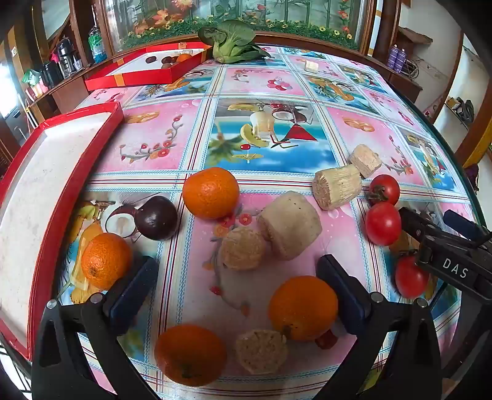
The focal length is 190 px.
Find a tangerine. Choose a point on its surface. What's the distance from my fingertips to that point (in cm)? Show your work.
Where the fingertips would meet: pixel (236, 251), depth ≈ 13.1 cm
Tangerine: pixel (211, 192), depth ≈ 10.8 cm
Forward = object depth - fingertip depth = 10.8 - 13.1 = -2.3 cm
Right of the fingertips ≈ -1.4 cm
Down from the fingertips ≈ -4.0 cm
Straight-line distance = sqrt(forward^2 + right^2 + down^2) = sqrt((-2.3)^2 + (-1.4)^2 + (-4.0)^2) = 4.8 cm
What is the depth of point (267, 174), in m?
0.150
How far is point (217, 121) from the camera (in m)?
0.192
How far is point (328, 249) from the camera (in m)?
0.115
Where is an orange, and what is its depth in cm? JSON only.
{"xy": [303, 307], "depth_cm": 7.1}
